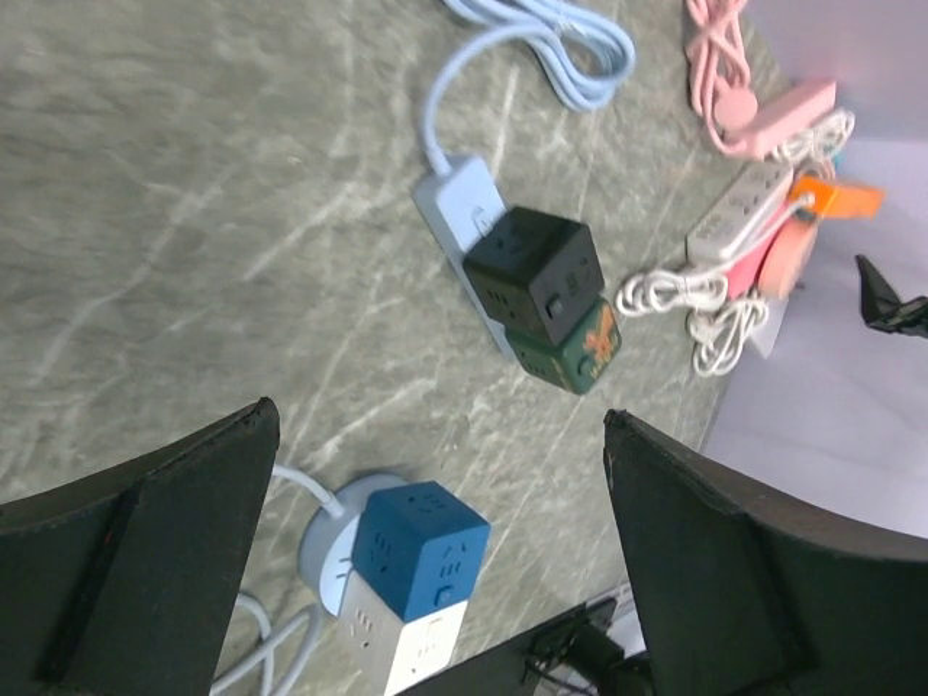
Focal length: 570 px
**Question:** Which way across the photo must the plug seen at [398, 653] be dragged so that it reaches the dark green cube seen at [572, 363]? Answer right or left.
**Answer:** right

**Question:** Does the dark green cube seen at [572, 363] need to move down or up in the image so that it reaches the plug?
**Answer:** down

**Question:** Would the gripper fingertips undershoot the dark green cube seen at [572, 363] given a forward move of 40cm? Write 1 for yes and 0 for no.
**Answer:** 0

